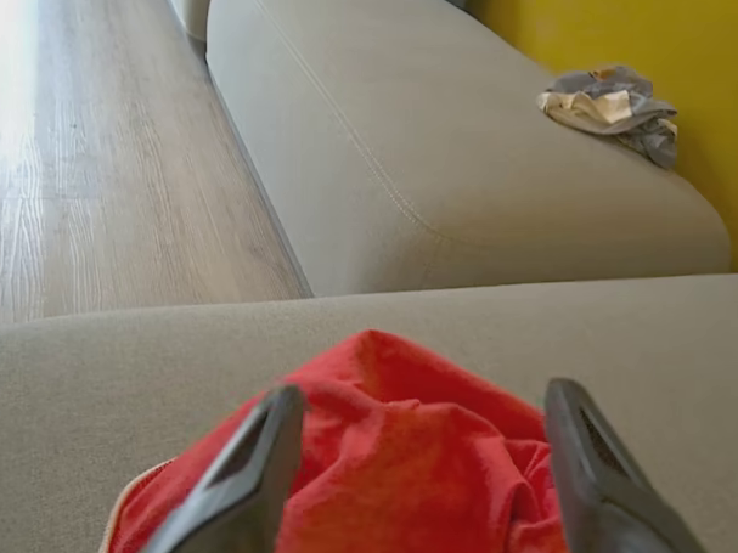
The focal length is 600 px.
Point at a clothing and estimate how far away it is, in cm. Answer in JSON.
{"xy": [600, 101], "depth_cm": 84.5}
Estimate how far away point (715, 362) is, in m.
0.523
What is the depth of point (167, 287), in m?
0.936
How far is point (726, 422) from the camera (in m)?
0.463
